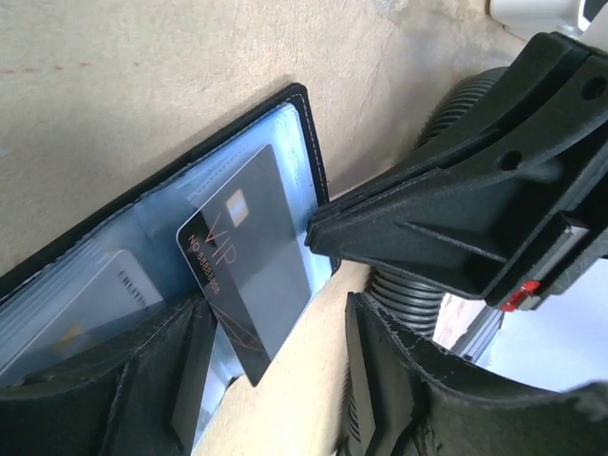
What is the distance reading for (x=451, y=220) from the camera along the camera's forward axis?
17.1cm

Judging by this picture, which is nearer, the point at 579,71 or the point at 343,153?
the point at 579,71

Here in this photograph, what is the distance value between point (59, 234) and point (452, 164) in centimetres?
14.3

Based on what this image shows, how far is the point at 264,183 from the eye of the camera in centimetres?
15.3

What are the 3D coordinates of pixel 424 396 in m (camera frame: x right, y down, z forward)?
(0.019, 0.027, 0.066)

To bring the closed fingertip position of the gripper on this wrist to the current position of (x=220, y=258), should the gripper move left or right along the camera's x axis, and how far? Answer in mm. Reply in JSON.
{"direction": "left", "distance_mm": 20}

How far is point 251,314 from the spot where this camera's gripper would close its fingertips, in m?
0.021

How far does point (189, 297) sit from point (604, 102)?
14.7cm

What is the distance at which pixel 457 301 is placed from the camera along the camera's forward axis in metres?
0.466

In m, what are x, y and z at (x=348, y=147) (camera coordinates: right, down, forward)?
(0.023, -0.041, 0.210)

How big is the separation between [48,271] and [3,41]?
55mm

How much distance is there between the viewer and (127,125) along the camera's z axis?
0.386 ft

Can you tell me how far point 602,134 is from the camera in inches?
5.44

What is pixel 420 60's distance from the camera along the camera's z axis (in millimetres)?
245

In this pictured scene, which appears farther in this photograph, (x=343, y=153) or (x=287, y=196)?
(x=343, y=153)

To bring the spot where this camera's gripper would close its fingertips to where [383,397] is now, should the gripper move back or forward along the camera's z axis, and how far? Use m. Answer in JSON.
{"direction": "back", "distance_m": 0.054}

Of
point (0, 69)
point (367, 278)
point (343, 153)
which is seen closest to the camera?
point (0, 69)

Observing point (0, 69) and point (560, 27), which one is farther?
point (560, 27)

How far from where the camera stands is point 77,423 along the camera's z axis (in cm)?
5.9

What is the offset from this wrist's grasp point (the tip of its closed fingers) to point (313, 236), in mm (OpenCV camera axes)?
(13, -22, 25)

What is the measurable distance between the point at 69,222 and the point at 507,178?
0.144 m

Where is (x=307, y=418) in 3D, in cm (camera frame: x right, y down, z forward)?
(0.2, 12.0, 25.7)

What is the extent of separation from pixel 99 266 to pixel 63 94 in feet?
0.151

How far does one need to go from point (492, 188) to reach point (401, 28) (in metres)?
0.109

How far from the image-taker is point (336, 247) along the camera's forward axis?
0.575 feet

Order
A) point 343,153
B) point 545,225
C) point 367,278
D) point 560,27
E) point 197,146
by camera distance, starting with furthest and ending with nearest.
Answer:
point 560,27
point 367,278
point 343,153
point 545,225
point 197,146

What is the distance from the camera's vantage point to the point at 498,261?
6.88 inches
